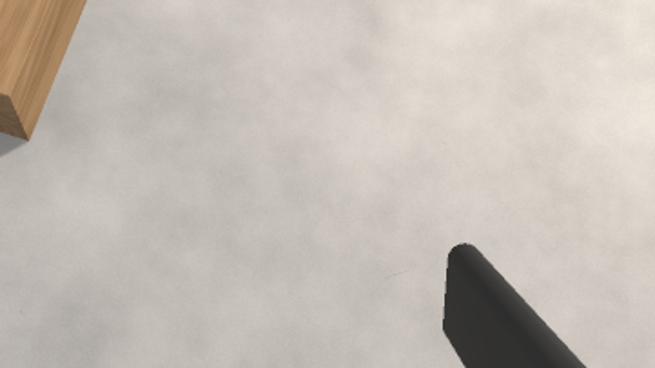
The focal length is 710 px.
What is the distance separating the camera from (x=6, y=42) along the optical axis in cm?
27.2

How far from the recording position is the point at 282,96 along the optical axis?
0.348m

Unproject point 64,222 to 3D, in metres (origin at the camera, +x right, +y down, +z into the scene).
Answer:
(-0.117, 0.017, 0.304)

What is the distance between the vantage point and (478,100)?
373 millimetres

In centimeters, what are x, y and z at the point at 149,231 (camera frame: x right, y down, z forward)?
(-8.0, 2.1, 31.2)

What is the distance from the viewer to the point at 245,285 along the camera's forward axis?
31.5 cm

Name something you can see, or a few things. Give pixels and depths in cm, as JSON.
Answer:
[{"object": "block", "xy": [17, 13], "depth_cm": 27.7}]

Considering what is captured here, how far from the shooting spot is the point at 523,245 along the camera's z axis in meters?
0.354

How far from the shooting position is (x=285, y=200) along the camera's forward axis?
0.332 meters

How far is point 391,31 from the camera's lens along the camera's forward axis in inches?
14.71

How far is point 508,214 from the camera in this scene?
357 mm
